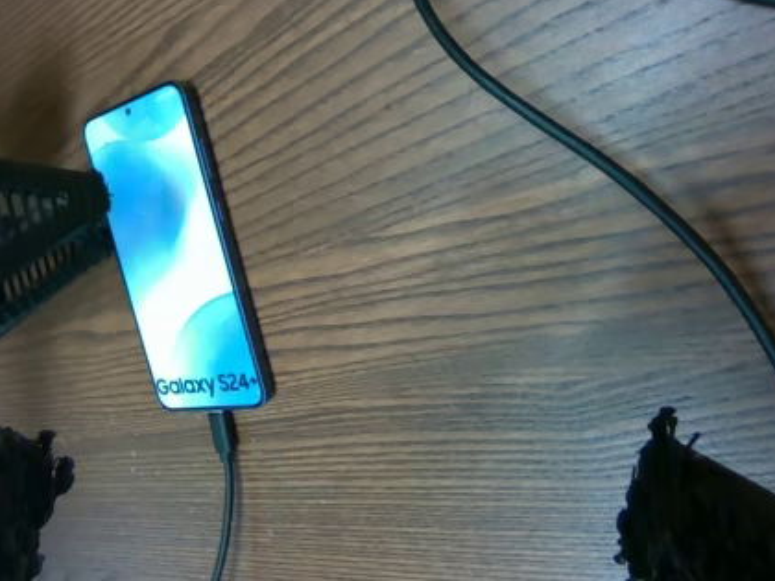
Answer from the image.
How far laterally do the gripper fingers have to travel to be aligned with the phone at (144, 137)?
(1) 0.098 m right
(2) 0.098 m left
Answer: 2
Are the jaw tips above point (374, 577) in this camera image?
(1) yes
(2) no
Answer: 1
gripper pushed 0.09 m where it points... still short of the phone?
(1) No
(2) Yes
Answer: 2
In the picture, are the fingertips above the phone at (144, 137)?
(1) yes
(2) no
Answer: 2
